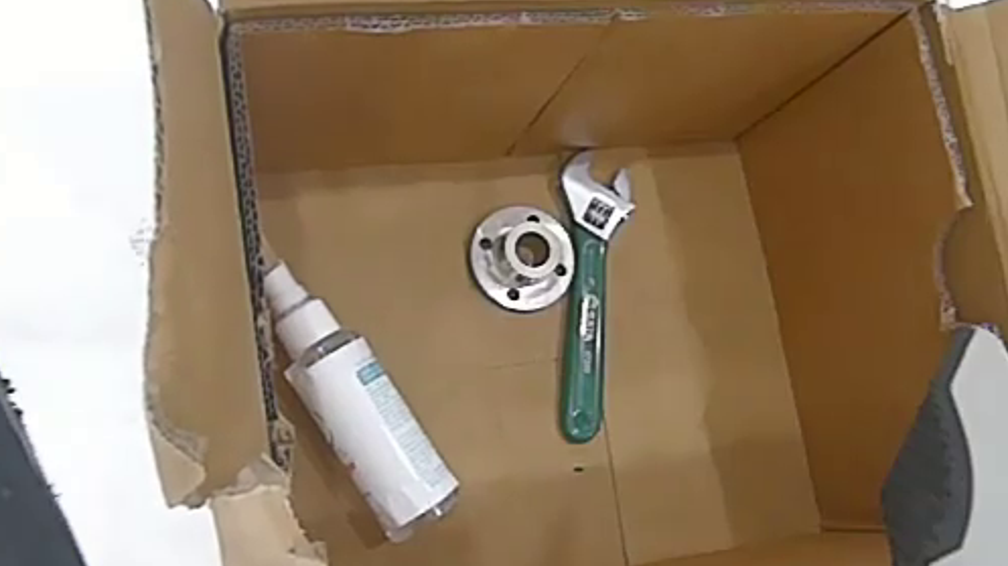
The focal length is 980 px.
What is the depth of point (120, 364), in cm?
39.8
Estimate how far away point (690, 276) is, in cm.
45.7
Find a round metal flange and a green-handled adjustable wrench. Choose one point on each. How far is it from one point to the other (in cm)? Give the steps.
Round metal flange: pixel (524, 256), depth ≈ 43.5 cm
Green-handled adjustable wrench: pixel (597, 203), depth ≈ 43.9 cm
Difference in the image plane ≈ 4.1 cm
Depth difference = 43.9 − 43.5 = 0.4 cm
Distance = √(difference in the image plane² + depth difference²) = √(4.1² + 0.4²) = 4.1 cm
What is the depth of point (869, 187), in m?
0.393
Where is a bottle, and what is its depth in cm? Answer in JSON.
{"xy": [372, 427], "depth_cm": 35.9}
